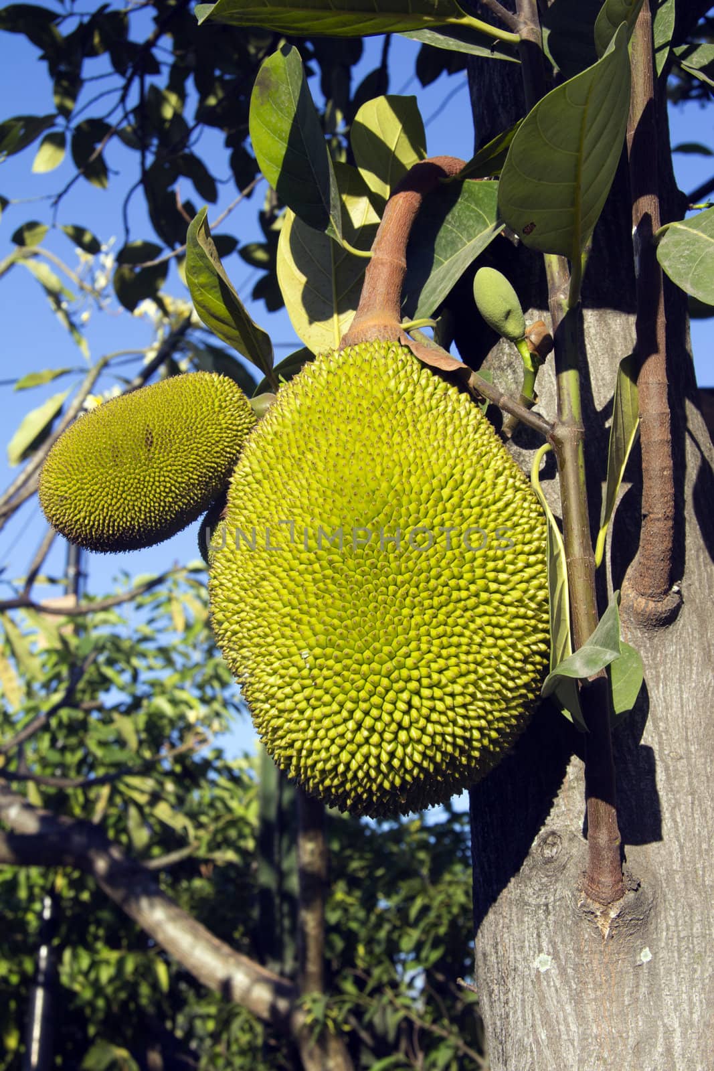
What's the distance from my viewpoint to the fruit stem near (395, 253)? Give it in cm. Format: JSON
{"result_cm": 104.9}
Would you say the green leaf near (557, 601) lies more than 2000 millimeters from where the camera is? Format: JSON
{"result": false}
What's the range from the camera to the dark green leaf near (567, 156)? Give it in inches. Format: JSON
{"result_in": 33.8}
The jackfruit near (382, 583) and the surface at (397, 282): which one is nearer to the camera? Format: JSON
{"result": "jackfruit near (382, 583)"}
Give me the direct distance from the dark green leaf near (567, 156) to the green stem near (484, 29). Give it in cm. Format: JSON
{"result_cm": 18.8}
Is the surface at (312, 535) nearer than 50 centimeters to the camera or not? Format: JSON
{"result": false}
